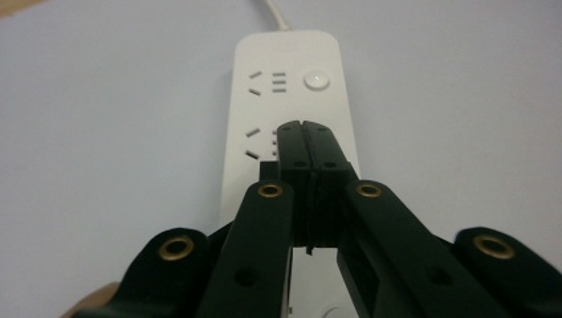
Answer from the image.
> Any strip in view? Answer yes or no.
Yes.
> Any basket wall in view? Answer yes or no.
No.
